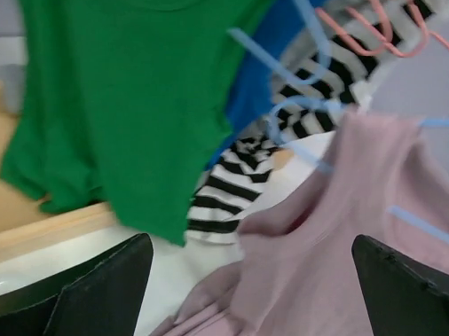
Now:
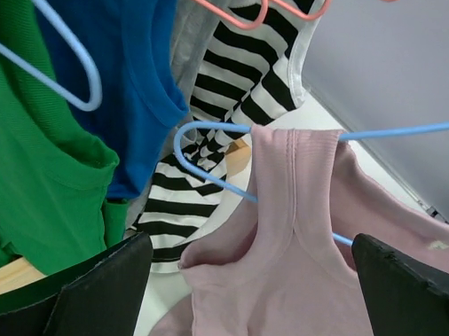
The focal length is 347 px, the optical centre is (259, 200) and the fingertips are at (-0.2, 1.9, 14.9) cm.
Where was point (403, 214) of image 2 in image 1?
[447, 199]
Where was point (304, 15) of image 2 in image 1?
[398, 52]
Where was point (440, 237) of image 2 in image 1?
out of view
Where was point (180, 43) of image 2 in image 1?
[286, 52]
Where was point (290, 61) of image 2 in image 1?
[366, 84]
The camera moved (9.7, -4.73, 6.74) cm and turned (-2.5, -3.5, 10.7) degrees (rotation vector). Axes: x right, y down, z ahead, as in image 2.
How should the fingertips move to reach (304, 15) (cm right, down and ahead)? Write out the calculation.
Same point in image 1: (398, 52)
Lens distortion: small
Corrected for the turn = (398, 52) rotated by (2.5, 3.5, -10.7) degrees = (393, 3)
Shift in x = 393 - 304 = 89 px
Pixels from centre = 393 - 259 = 134 px
Depth = (focal length * move right - pixels from centre * move ahead) / shift = (347 * 9.7 - 134 * 6.74) / 89 = (3365.9 - 903.16) / 89 = 2462.74 / 89 = 27.7 cm
Right of the camera ≈ 3.7 cm
Down from the camera ≈ -14.9 cm
From the fingertips = (right, down, depth) - fingertips = (3.7, -14.9, 27.7) - (-0.2, 1.9, 14.9) = (3.9, -16.8, 12.8) cm
Between the fingers? no
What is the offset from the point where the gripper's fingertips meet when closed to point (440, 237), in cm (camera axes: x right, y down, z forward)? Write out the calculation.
Same point in image 1: out of view, so can't triangulate
Estimated depth ≈ 23.1 cm
Right of the camera ≈ 12.2 cm
Down from the camera ≈ 2.4 cm
From the fingertips = (right, down, depth) - fingertips = (12.2, 2.4, 23.1) - (-0.2, 1.9, 14.9) = (12.4, 0.5, 8.2) cm
Between the fingers? no
